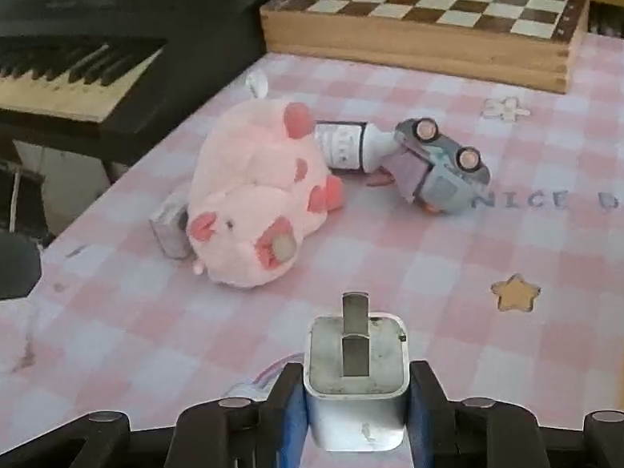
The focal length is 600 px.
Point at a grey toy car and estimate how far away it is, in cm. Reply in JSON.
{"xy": [439, 164], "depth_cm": 33.1}
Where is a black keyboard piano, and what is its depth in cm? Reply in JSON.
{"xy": [62, 32], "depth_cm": 61.2}
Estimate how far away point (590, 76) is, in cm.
47.5
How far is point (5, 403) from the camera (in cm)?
27.5
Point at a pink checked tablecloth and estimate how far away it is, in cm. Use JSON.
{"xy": [559, 256], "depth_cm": 32.3}
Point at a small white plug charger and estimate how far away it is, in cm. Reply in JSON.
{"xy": [356, 385], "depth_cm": 11.8}
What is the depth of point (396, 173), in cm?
33.8
